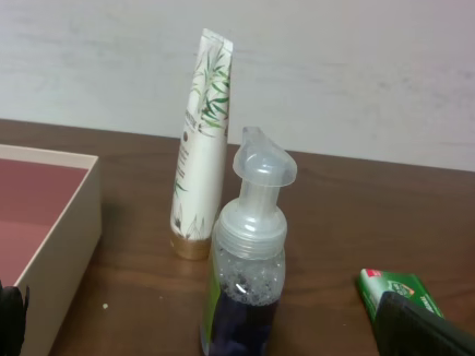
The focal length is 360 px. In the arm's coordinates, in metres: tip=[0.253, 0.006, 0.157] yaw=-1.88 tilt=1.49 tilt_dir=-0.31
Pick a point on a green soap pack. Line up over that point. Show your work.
Green soap pack: at (378, 282)
Going straight down, the gripper lands: below the image
Offset right in the image ~ 0.170 m
Offset up in the image ~ 0.173 m
Image right, in the arm's axes = (cos(yaw), sin(yaw)) = (cos(-1.88), sin(-1.88)) = (-0.304, -0.953)
Image up, in the arm's axes = (-sin(yaw), cos(yaw)) = (0.953, -0.304)
Move = offset right * image right + offset up * image up = 0.170 * (-0.304, -0.953) + 0.173 * (0.953, -0.304) = (0.113, -0.215) m
Target = tip + move = (0.253, 0.006) + (0.113, -0.215) = (0.366, -0.209) m
Distance to move = sqrt(0.113**2 + (-0.215)**2) = 0.243 m
Lined up to begin with (within 0.02 m)? 0.243 >= 0.02, so no
